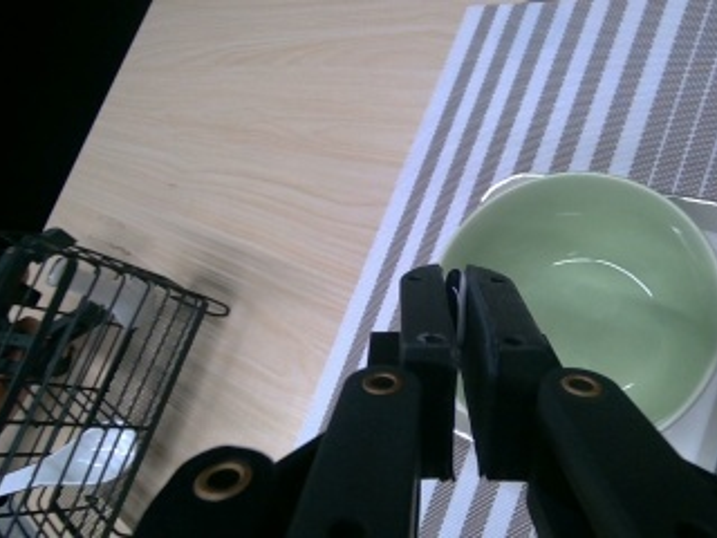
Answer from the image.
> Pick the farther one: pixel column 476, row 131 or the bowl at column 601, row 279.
Farther: pixel column 476, row 131
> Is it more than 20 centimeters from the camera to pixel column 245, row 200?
yes
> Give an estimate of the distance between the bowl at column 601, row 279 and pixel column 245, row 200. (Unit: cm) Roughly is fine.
The distance is about 31 centimeters.
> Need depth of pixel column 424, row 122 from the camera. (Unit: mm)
354 millimeters, roughly.
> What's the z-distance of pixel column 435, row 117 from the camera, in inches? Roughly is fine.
Pixel column 435, row 117 sits about 14 inches away.
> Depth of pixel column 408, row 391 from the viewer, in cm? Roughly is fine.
Looks like 7 centimeters.
